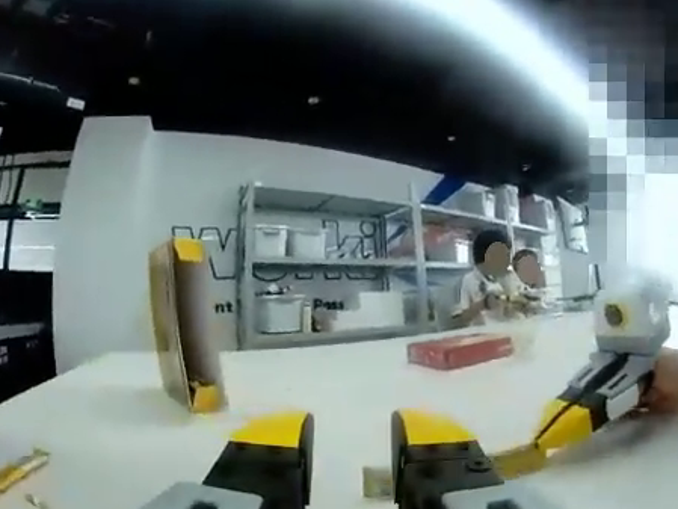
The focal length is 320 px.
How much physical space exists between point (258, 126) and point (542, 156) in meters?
3.504

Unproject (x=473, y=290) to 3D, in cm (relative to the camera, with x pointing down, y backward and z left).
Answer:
(22.0, -184.7, -82.4)

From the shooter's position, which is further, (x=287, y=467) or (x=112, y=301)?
(x=112, y=301)

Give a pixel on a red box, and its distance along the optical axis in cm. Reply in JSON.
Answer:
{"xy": [459, 351], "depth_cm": 63.3}

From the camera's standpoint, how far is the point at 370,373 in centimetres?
69.9

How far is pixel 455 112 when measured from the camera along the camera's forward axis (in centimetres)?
299.5

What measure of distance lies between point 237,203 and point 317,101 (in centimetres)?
126.8

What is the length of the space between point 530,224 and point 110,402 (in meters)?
4.706

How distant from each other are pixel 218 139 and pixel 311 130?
3.208 feet

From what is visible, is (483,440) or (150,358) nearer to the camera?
(483,440)

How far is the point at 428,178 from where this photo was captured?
12.280ft

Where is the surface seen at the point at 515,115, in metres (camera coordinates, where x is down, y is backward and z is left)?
(-1.530, -2.850, -1.865)

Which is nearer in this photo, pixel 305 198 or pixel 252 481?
pixel 252 481

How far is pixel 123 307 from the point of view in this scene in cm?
215.1

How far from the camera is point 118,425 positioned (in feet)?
1.071

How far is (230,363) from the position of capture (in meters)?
0.899

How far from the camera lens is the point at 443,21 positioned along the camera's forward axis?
74.48 inches

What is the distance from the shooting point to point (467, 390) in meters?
0.482
